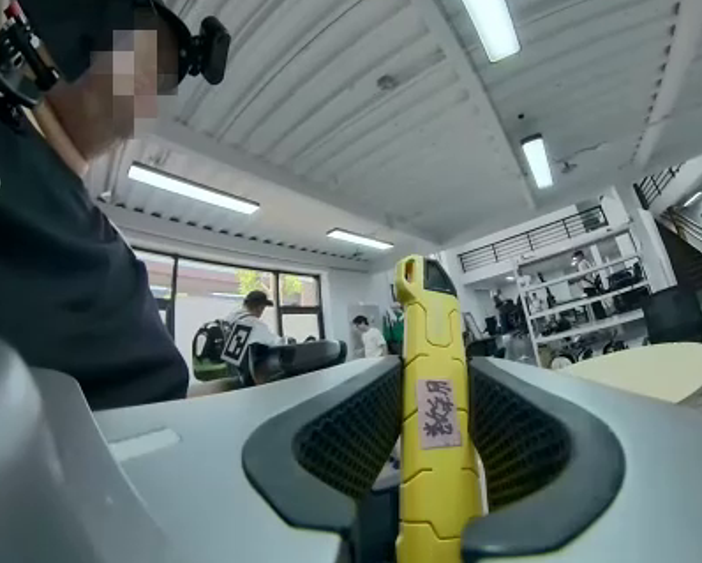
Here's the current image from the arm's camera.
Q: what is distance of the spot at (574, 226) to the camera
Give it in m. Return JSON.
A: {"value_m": 6.53}
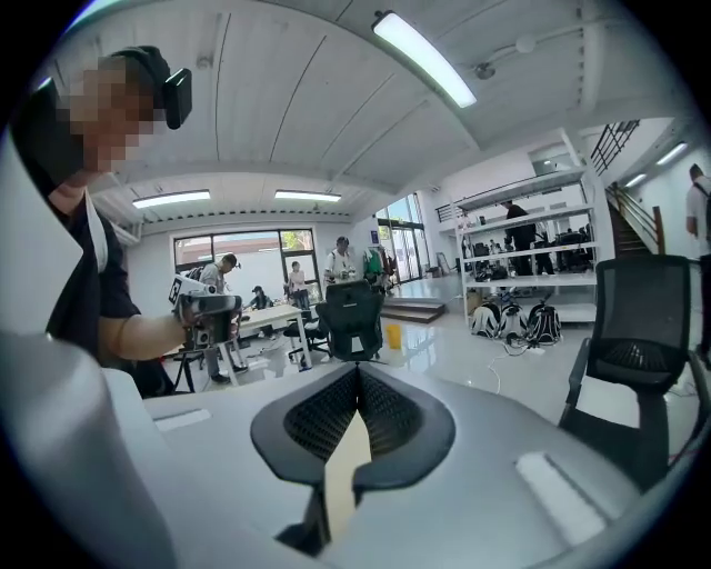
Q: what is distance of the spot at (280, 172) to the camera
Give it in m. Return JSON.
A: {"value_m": 2.07}
